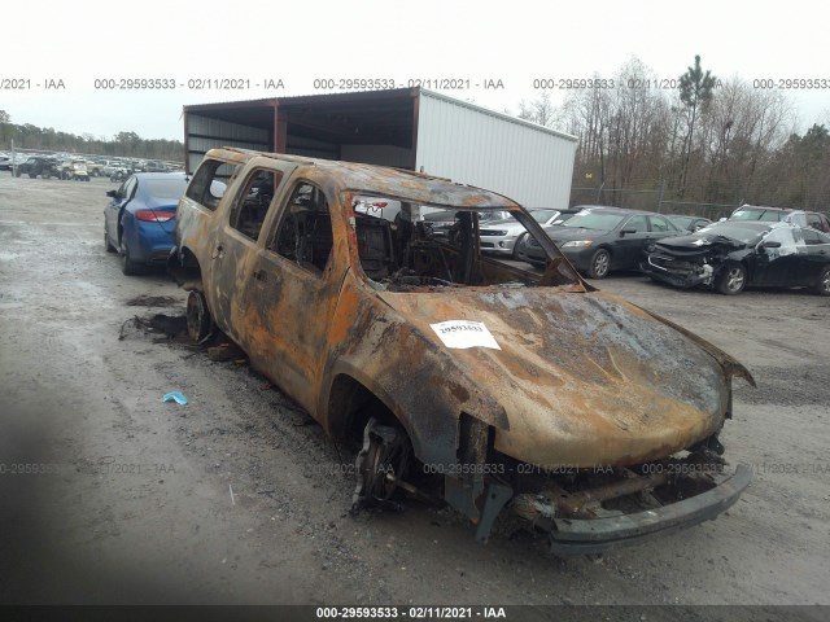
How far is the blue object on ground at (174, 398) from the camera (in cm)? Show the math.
Endpoints: (162, 397), (187, 401)
Real size ≈ 19.6 cm
Size in pixels = √((187 - 162)² + (401 - 397)²) = 25 px
Focal length ≈ 590 px
Distance = focal length × real size / size in pixels = 590 × 19.6 / 25 = 462.6 cm
